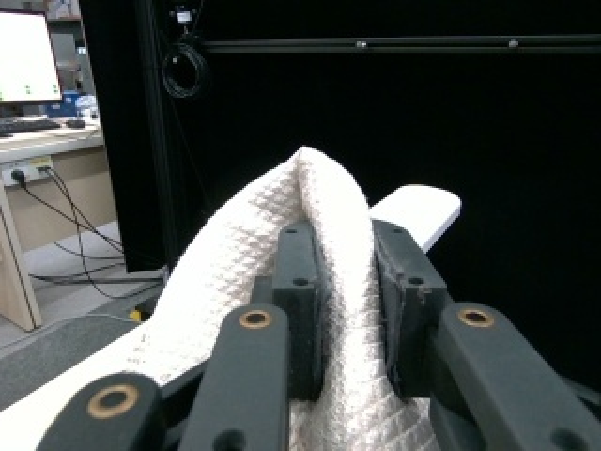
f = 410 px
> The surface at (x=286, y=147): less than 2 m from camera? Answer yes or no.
yes
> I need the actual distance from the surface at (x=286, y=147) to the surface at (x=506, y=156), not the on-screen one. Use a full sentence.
From the surface at (x=286, y=147) to the surface at (x=506, y=156) it is 0.65 m.
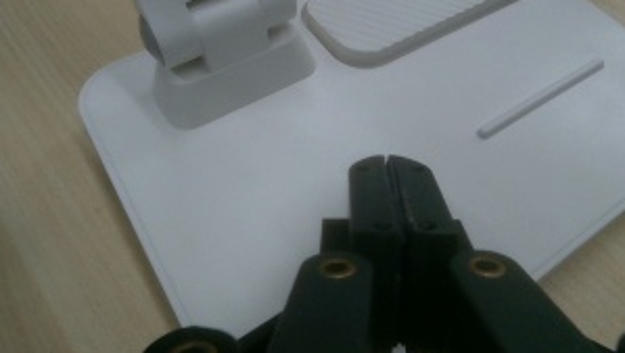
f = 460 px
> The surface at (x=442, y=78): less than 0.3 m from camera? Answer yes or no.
yes
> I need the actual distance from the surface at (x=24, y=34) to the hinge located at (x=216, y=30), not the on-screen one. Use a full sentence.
From the surface at (x=24, y=34) to the hinge located at (x=216, y=30) it is 0.11 m.
